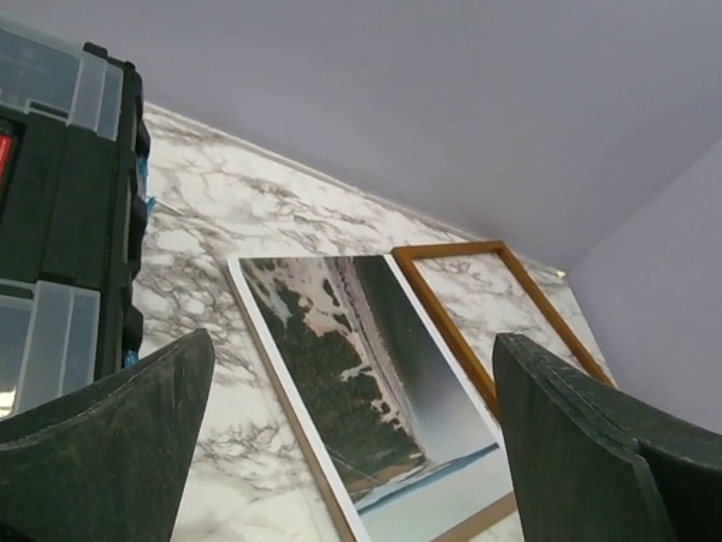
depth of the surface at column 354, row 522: 56.0cm.
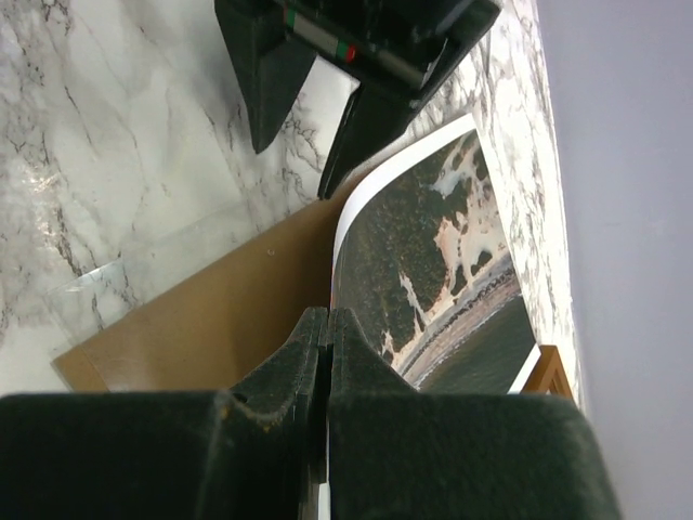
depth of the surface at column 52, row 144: 18.3cm.
